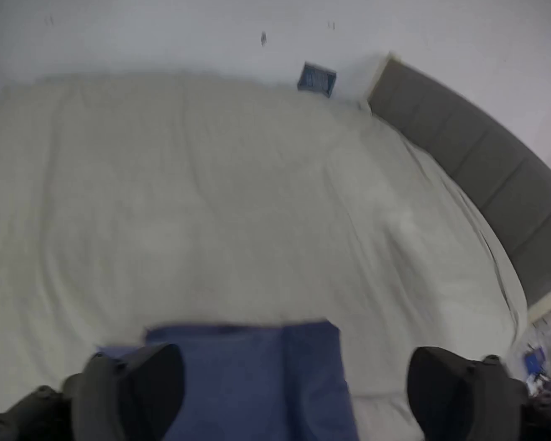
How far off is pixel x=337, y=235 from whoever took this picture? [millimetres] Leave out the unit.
363

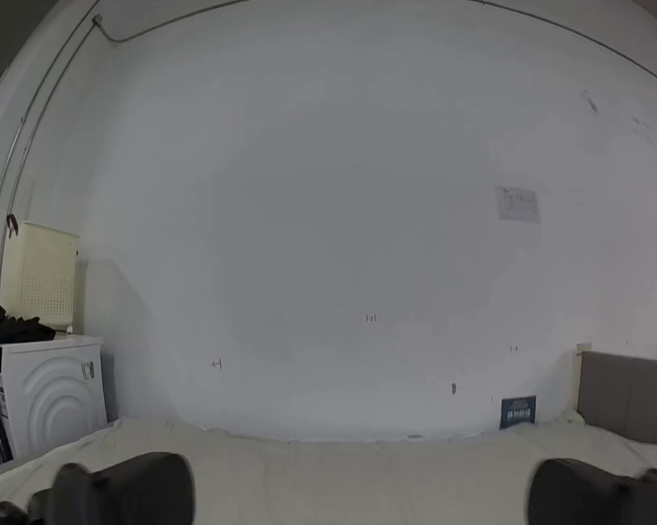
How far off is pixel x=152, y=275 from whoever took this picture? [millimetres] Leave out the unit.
1255

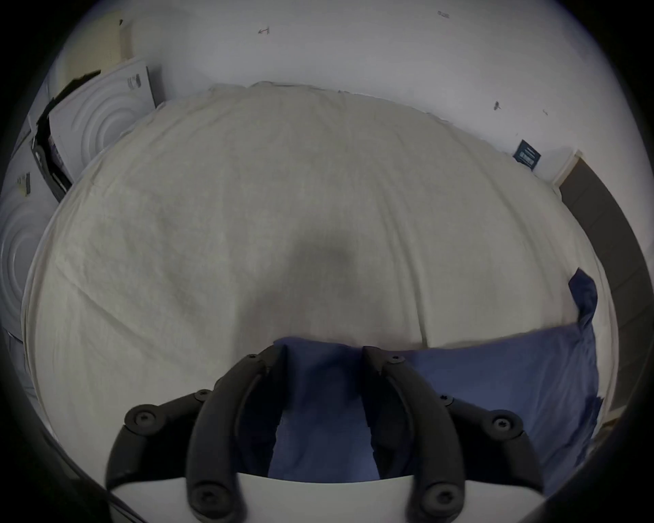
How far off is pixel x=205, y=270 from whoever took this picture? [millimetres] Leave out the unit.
128

